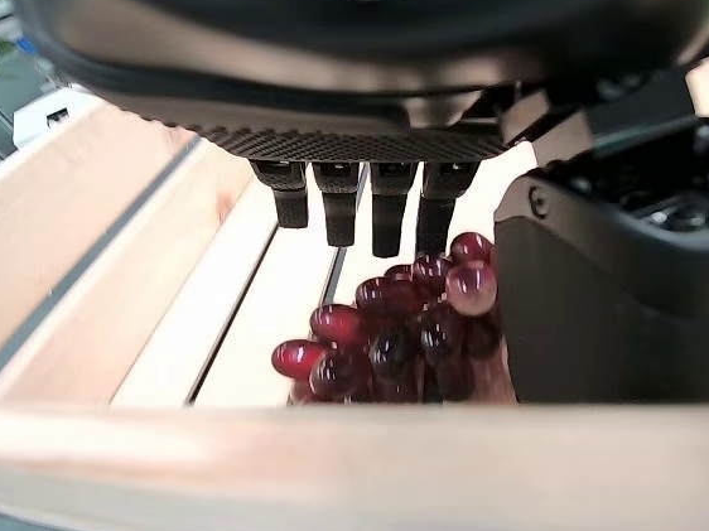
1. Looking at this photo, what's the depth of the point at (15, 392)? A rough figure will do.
The point at (15, 392) sits about 19cm away.
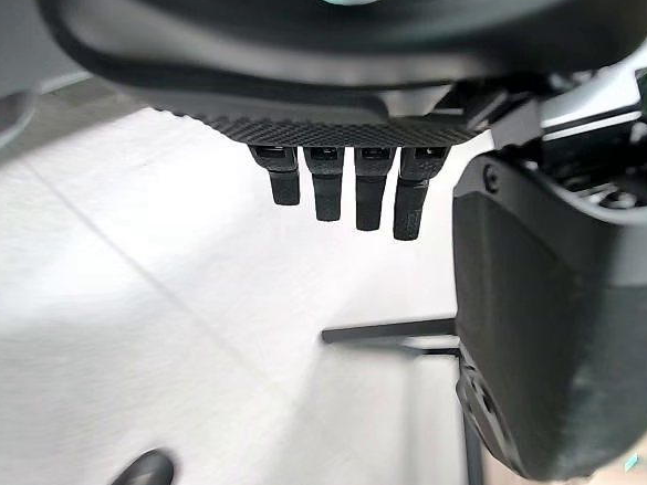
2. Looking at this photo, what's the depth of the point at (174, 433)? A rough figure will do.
The point at (174, 433) sits about 45cm away.
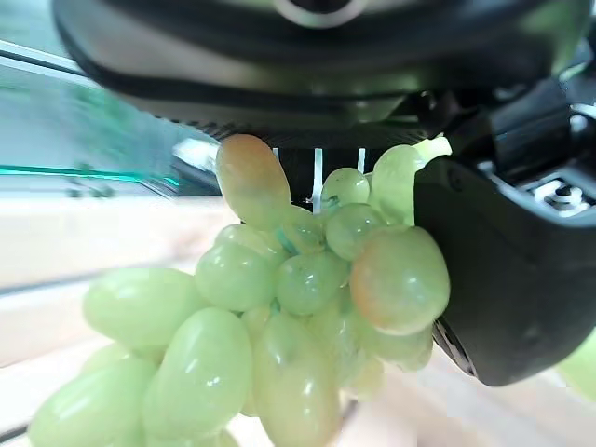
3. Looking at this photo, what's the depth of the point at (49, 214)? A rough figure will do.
The point at (49, 214) sits about 21cm away.
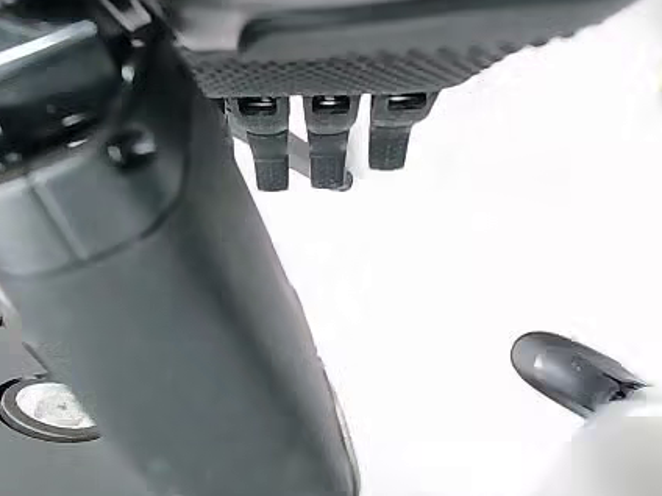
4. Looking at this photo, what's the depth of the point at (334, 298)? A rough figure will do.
The point at (334, 298) sits about 65cm away.
